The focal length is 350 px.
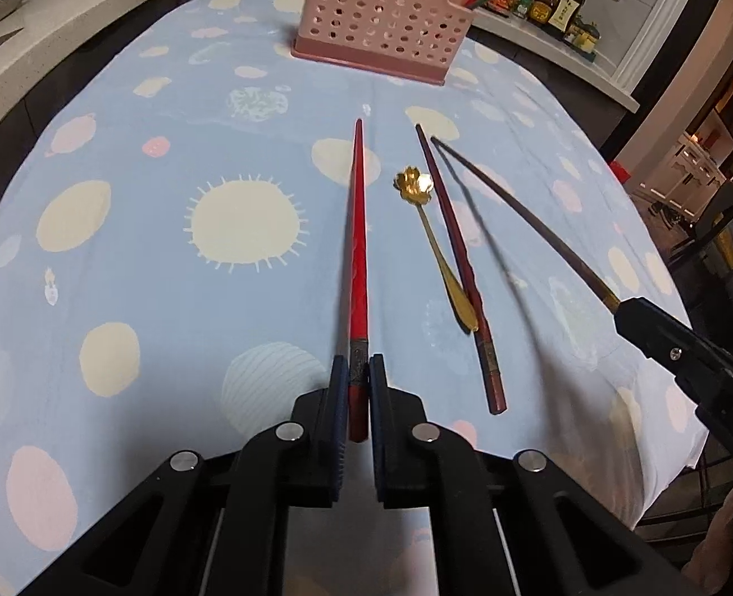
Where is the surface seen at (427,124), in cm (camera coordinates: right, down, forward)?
(5.6, -15.5, 28.1)

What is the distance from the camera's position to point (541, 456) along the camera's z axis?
6.9 centimetres

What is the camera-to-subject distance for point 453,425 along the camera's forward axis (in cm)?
15.4

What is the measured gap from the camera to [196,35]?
10.85 inches

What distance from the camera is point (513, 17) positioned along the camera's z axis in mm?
732

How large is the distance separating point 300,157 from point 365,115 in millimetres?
88

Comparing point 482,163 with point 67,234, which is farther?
point 482,163

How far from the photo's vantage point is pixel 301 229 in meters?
0.18

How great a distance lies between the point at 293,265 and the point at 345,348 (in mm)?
50

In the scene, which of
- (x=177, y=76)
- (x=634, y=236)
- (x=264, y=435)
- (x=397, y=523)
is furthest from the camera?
(x=634, y=236)

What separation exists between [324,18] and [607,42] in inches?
48.43

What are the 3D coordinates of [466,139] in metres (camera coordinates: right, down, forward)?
(0.095, -0.148, 0.290)

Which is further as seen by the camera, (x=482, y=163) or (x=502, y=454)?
(x=482, y=163)

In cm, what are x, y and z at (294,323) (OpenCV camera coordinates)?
(-3.3, 1.2, 15.8)

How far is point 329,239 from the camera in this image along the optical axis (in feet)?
0.61

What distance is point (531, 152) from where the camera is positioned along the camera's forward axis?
32.1cm

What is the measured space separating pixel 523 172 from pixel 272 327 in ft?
0.89

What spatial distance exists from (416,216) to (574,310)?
0.446ft

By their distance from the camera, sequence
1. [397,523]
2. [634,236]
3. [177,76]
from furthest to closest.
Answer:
[634,236]
[177,76]
[397,523]

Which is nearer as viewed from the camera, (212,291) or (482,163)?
(212,291)

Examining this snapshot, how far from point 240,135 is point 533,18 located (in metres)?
1.27

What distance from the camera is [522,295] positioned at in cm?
21.0

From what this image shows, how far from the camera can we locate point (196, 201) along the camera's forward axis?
17.2 cm
